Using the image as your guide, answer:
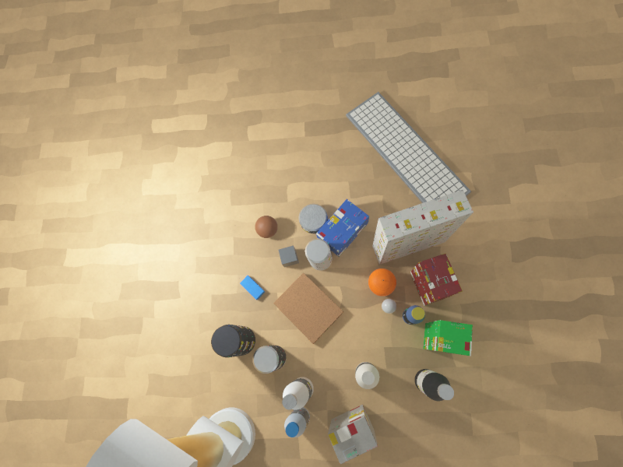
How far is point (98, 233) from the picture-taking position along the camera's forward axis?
4.044 ft

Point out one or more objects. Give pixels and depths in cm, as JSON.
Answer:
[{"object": "bottle", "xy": [413, 314], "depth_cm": 94.7}, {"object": "box", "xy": [343, 227], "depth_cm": 108.5}, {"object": "can", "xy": [318, 254], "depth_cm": 101.9}]

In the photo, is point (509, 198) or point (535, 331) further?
point (509, 198)

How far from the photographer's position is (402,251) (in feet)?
3.397

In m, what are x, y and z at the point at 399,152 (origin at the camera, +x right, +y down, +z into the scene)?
(0.269, -0.247, 1.185)

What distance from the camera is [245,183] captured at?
1.227 meters

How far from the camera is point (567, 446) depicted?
956 mm

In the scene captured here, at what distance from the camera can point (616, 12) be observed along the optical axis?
4.111 ft

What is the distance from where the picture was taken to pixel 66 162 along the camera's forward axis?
1.314m

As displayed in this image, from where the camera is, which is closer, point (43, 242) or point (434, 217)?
point (434, 217)

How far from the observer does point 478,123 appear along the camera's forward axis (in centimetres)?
120.1

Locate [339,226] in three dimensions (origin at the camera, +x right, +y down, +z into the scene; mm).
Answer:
(77, -21, 1087)

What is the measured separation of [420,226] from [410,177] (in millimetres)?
348

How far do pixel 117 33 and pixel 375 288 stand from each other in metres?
1.310

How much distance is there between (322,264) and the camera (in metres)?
1.041

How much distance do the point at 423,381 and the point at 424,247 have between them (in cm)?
36.1

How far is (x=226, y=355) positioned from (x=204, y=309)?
227 millimetres

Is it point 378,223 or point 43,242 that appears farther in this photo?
point 43,242
